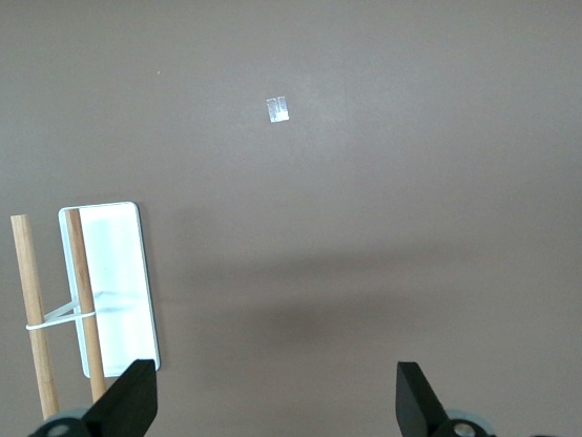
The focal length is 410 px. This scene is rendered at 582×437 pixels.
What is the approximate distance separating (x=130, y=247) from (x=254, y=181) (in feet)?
0.629

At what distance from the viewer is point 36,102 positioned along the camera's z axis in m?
0.546

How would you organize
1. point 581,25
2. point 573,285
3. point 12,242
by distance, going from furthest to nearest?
1. point 12,242
2. point 573,285
3. point 581,25

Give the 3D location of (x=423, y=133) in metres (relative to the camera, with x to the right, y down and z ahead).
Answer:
(0.172, -0.109, 0.521)

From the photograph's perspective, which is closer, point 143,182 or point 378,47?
point 378,47

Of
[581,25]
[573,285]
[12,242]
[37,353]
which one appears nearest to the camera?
[37,353]

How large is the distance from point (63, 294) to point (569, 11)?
2.509 feet

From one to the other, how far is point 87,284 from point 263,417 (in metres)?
0.307

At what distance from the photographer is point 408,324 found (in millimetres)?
552

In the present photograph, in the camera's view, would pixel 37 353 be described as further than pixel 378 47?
No

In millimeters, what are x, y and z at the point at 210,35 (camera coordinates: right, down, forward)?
(-103, -235, 522)

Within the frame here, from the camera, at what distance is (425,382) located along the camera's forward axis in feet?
0.431

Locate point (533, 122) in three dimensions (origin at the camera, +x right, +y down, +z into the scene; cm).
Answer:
(31.2, -12.4, 51.0)

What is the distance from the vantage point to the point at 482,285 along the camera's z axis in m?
0.539

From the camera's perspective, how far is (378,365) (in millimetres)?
561

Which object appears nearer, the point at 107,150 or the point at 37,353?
the point at 37,353

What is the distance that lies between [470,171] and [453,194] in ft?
0.120

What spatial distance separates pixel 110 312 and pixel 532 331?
1.905 ft

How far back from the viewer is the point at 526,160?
51.7 centimetres

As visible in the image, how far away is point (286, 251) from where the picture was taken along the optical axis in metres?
0.550

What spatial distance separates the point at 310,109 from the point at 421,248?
0.235 m

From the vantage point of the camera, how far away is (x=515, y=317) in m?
0.542

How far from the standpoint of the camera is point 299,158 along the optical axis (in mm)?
534
